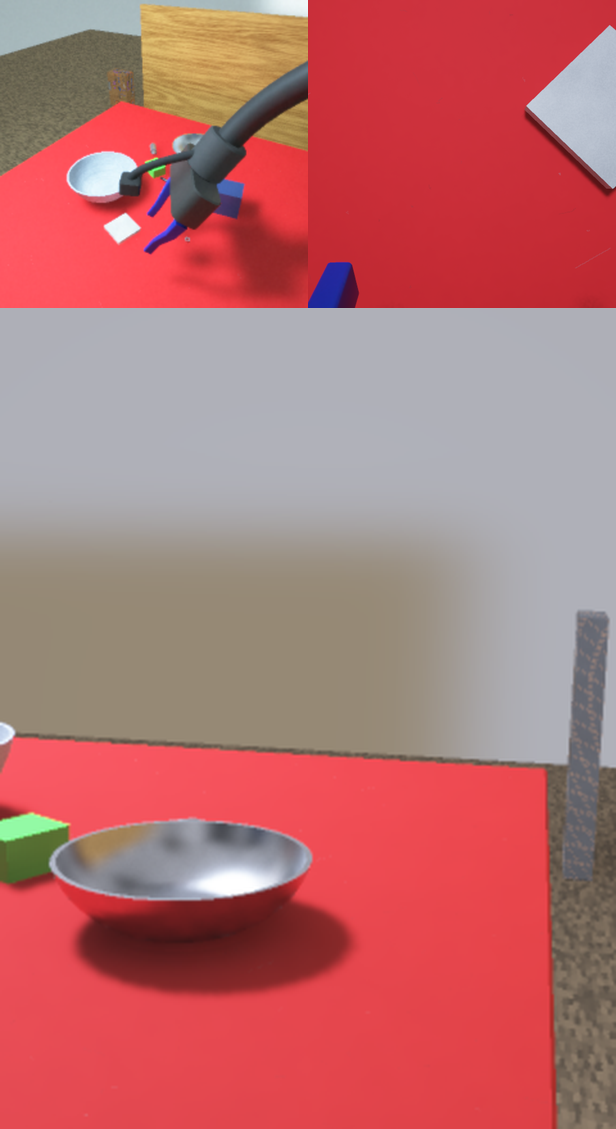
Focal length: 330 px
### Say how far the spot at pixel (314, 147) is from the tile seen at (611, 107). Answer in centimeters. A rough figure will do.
15 centimeters

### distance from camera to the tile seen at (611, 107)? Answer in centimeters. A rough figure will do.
16 centimeters

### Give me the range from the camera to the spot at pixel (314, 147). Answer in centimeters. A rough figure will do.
17 centimeters

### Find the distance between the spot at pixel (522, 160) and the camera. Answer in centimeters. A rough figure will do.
16 centimeters

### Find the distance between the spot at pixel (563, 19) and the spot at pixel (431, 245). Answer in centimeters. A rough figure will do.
13 centimeters

